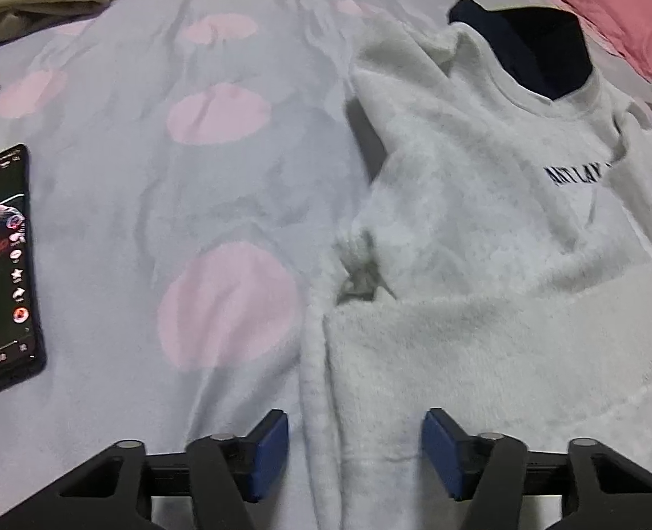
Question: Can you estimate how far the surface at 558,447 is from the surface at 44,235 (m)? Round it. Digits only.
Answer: 0.28

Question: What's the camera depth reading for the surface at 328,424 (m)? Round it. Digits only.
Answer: 0.16

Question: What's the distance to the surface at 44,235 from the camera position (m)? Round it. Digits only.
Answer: 0.20

